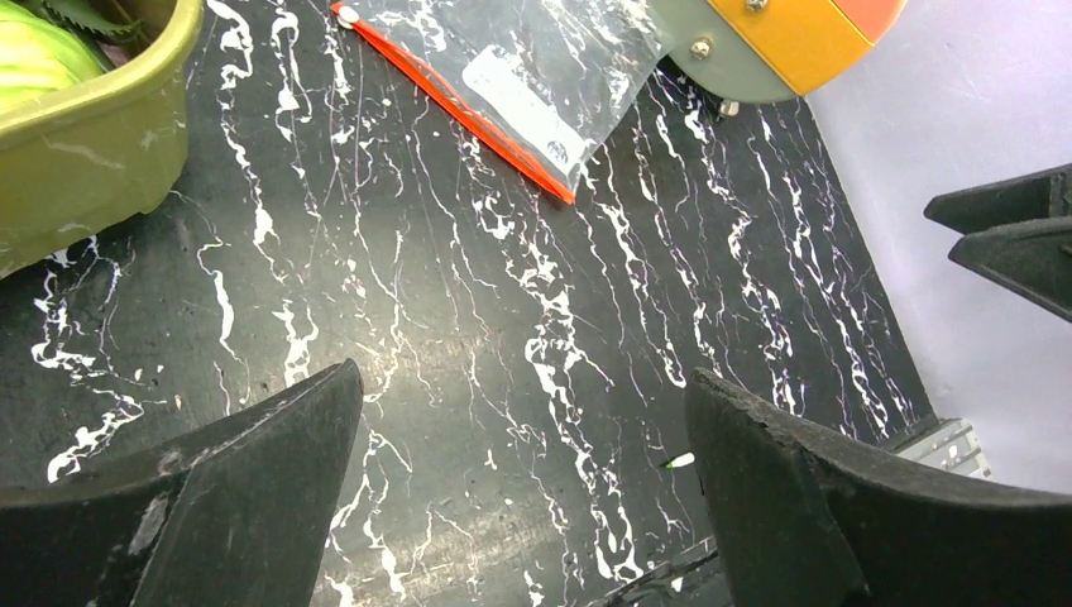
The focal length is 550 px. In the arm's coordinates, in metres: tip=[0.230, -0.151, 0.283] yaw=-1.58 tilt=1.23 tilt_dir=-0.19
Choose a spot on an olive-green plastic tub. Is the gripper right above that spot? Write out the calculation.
Olive-green plastic tub: at (95, 138)
Spot straight below the gripper: (348, 441)
Error right in the image ≈ -0.147 m
Error up in the image ≈ 0.120 m
Image right, in the arm's axes = (cos(yaw), sin(yaw)) = (cos(-1.58), sin(-1.58)) = (-0.009, -1.000)
Image up, in the arm's axes = (-sin(yaw), cos(yaw)) = (1.000, -0.009)
Move = error right × image right + error up × image up = -0.147 × (-0.009, -1.000) + 0.120 × (1.000, -0.009) = (0.121, 0.146) m
Goal = tip + move = (0.230, -0.151) + (0.121, 0.146) = (0.351, -0.005) m
Length of the move = √(0.121² + 0.146²) = 0.190 m
Lined up (within 0.02 m)? 0.190 ≥ 0.02, so no
